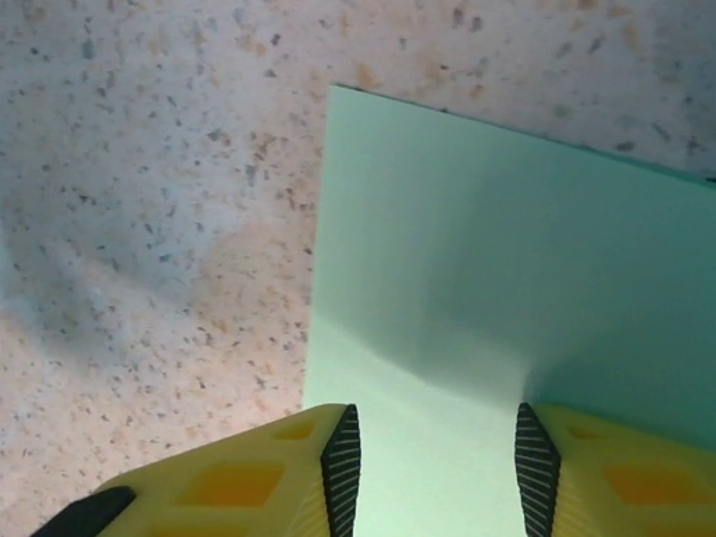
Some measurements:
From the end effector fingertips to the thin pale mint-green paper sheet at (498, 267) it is 30 millimeters.
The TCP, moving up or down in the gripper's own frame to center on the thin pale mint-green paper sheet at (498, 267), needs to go 27 millimeters up.
